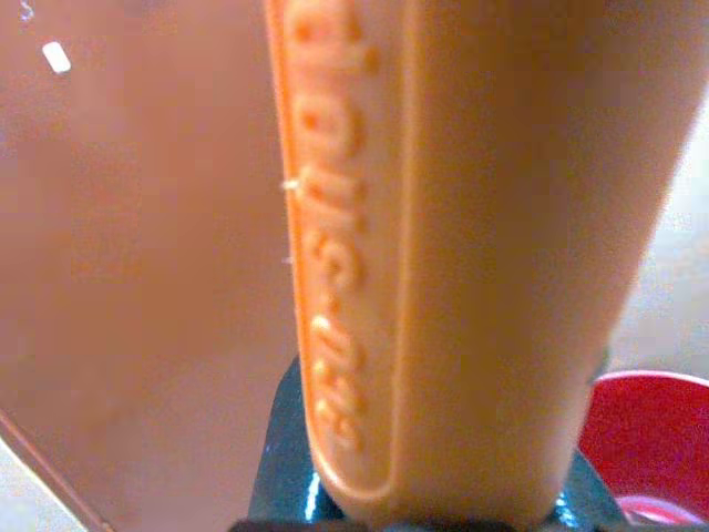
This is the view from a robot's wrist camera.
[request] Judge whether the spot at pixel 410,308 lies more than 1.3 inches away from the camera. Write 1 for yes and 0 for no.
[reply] 1
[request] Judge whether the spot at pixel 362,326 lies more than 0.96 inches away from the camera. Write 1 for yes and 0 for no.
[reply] 1
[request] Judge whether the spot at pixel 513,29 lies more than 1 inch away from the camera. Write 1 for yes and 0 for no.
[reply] 1
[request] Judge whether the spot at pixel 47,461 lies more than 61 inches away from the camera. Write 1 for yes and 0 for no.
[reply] 0
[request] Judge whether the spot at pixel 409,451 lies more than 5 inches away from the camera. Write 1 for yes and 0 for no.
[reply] 0
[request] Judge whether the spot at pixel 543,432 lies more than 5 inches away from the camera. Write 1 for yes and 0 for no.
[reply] 0
